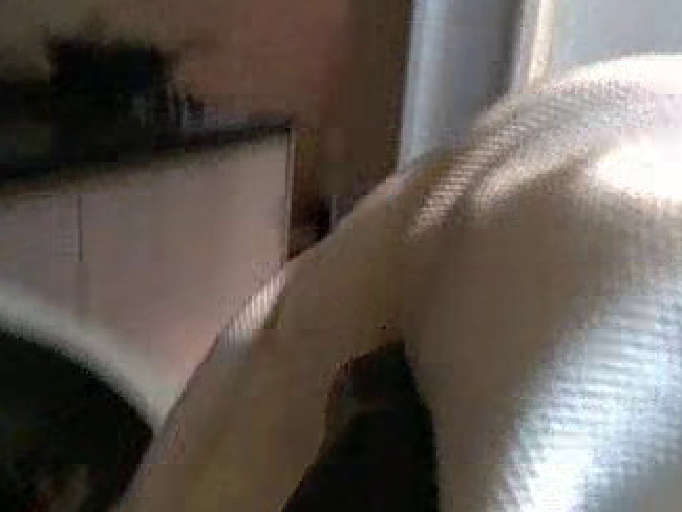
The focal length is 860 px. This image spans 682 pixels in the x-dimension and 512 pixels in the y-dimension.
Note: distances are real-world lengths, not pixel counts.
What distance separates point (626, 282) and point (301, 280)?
0.07m

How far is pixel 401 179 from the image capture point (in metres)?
0.11

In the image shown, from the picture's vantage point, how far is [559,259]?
0.202 ft

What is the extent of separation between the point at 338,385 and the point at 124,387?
0.758ft

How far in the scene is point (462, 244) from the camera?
7.8 centimetres

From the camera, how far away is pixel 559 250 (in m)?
0.06

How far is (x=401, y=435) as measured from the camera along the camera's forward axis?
0.07 metres

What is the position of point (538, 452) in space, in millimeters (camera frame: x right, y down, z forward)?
(13, 13, 56)

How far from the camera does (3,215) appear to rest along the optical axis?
0.95 meters

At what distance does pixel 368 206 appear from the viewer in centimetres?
11.2

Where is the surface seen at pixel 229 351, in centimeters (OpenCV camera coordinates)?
(-1.6, 1.4, 12.1)

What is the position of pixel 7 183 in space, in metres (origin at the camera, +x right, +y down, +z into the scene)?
(-0.359, -0.077, 0.944)

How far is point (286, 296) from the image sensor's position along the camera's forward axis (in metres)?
0.12

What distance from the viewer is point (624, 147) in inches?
2.78

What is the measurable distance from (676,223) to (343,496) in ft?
0.10
